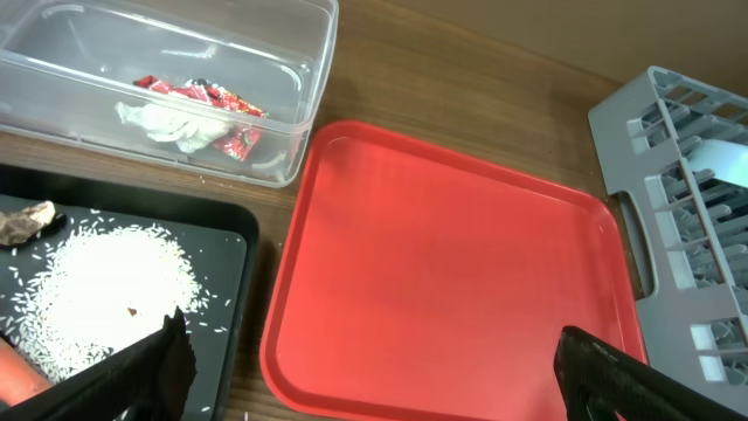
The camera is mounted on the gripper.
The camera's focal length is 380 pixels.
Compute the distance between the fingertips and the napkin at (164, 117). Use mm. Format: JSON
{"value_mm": 312}
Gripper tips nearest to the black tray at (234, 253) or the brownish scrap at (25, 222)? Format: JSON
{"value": "black tray"}
